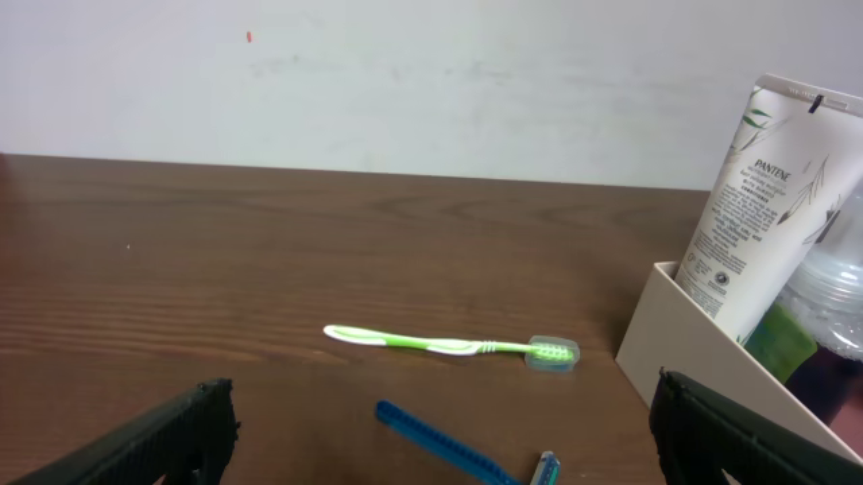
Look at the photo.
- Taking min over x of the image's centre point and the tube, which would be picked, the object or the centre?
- The centre
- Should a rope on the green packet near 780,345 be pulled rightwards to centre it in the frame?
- No
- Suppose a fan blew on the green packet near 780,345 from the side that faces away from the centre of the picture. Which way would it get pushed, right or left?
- Left
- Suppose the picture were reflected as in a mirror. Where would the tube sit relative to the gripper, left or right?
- Left
